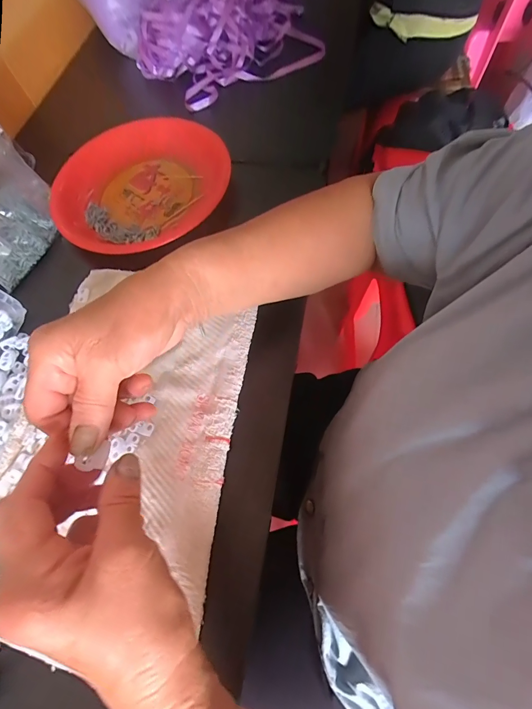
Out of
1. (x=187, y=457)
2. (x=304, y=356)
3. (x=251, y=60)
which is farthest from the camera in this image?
(x=304, y=356)

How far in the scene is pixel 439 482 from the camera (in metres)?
0.204

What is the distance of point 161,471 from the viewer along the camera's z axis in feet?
1.001

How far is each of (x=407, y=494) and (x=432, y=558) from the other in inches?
1.43

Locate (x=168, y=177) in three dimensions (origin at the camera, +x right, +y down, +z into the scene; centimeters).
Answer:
(-12.9, -23.5, 46.0)

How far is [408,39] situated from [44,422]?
1.050m

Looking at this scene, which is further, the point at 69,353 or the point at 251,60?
the point at 251,60

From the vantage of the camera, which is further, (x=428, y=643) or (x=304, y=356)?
(x=304, y=356)

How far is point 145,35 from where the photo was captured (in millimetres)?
535

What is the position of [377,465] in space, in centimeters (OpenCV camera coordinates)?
(8.1, 8.1, 25.1)

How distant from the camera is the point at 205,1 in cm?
49.9

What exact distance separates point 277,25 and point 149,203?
15.03 inches

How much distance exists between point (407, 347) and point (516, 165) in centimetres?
13.0

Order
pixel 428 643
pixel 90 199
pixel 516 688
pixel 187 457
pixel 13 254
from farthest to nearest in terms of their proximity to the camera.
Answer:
pixel 90 199 → pixel 13 254 → pixel 187 457 → pixel 428 643 → pixel 516 688

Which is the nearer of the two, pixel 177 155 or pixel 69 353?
pixel 69 353

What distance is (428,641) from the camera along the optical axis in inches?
7.24

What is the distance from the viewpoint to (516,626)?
0.513 ft

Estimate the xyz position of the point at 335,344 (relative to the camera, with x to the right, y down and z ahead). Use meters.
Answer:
(0.236, -0.033, 1.166)

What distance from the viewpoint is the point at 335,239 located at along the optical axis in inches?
11.79

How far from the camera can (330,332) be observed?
3.732 ft

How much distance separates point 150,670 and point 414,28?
108.9 centimetres

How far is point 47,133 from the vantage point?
0.761 m

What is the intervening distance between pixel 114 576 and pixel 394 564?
0.161m
